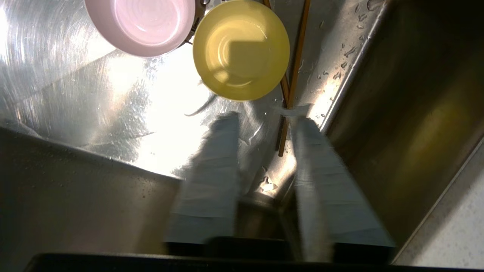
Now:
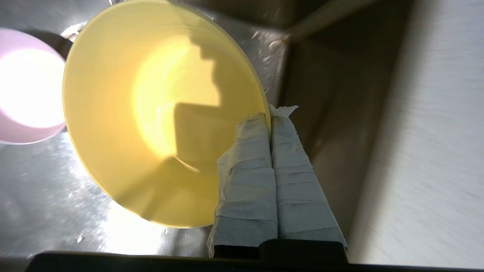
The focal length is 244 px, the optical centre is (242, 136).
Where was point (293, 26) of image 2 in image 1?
out of view
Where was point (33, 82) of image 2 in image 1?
out of view
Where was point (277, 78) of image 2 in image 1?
[369, 36]
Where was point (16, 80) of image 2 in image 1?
out of view
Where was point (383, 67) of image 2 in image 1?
out of view
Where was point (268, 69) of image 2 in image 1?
[362, 25]
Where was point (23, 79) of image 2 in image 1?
out of view
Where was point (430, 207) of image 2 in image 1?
out of view
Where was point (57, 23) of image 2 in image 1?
out of view
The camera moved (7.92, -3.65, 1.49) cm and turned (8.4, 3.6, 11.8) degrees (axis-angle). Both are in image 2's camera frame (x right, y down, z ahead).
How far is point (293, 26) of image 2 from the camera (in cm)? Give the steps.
Match in image 1: out of view, so can't triangulate
Estimated depth ≈ 31.8 cm
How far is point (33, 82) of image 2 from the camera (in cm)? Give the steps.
Match in image 1: out of view, so can't triangulate
Estimated depth ≈ 29.4 cm
